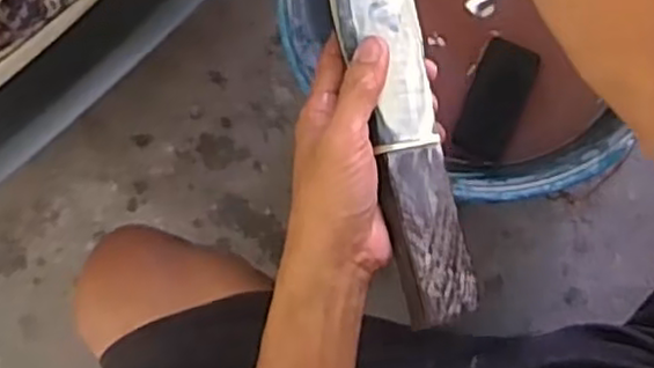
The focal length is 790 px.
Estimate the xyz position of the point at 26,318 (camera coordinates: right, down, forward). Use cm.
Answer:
(-36.0, 16.0, 100.8)

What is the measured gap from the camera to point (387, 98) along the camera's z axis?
0.473 m

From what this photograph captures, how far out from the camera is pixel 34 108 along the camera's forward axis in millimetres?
745

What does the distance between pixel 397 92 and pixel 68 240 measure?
0.624m

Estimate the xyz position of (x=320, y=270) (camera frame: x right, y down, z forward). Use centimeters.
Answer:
(-0.3, 4.9, 46.4)

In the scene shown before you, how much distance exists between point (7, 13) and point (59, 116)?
276mm

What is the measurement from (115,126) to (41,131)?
17.5 cm

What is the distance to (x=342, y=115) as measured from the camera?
17.86 inches

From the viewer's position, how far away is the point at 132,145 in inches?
36.88

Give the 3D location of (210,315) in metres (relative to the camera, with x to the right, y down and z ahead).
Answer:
(-0.093, 0.106, 0.665)

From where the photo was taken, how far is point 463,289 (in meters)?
0.483

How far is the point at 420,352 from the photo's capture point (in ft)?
2.127

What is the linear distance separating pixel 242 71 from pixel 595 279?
464 millimetres

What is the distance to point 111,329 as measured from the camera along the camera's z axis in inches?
26.92

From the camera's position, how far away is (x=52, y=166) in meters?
0.956

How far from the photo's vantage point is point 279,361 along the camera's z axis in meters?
0.472
